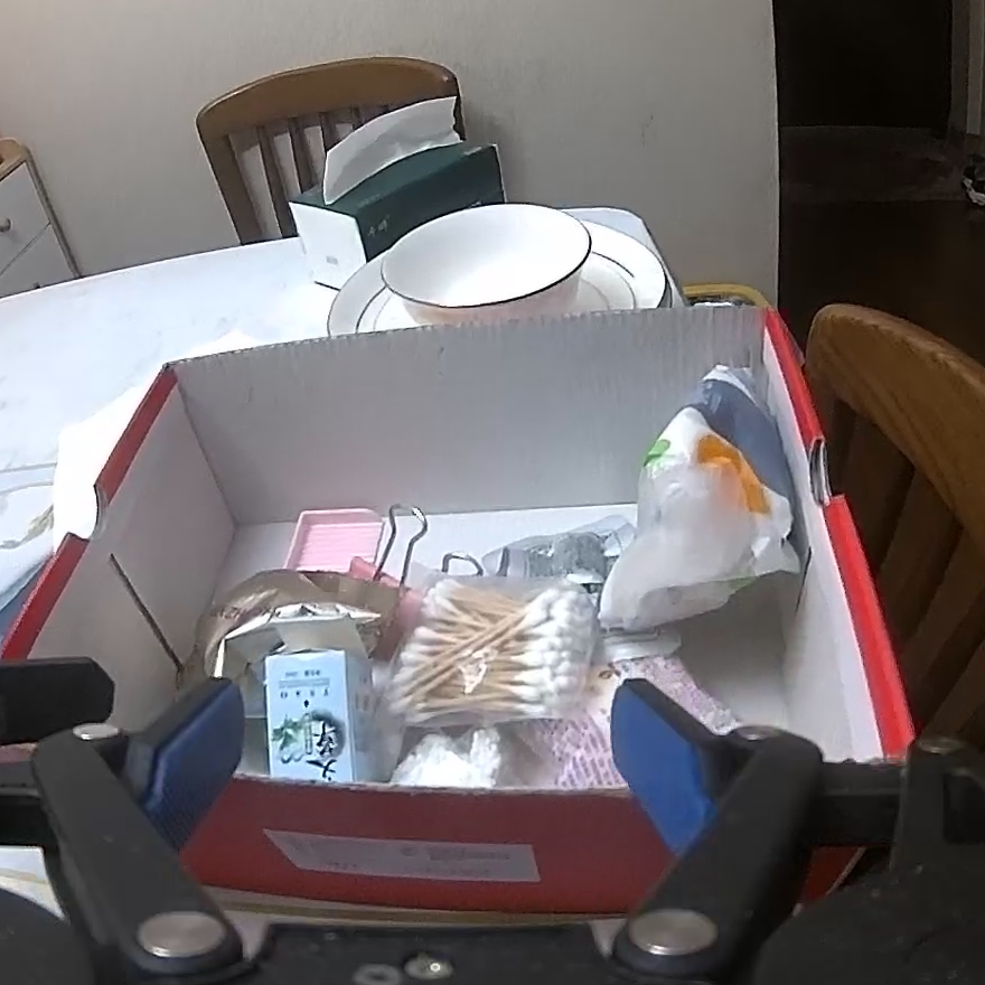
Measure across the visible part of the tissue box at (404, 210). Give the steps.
Physical span ≈ 16.4 cm
Edge pixels: (302, 245), (501, 178)
Span in the image = √((501 - 302)² + (245 - 178)²) = 210 px
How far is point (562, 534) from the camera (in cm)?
37.2
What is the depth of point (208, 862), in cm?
26.9
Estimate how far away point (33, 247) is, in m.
1.33
